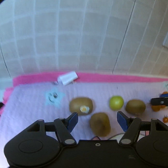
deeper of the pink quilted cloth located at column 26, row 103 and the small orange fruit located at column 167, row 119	The small orange fruit
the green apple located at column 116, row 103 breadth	48 mm
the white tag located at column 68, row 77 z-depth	319 mm
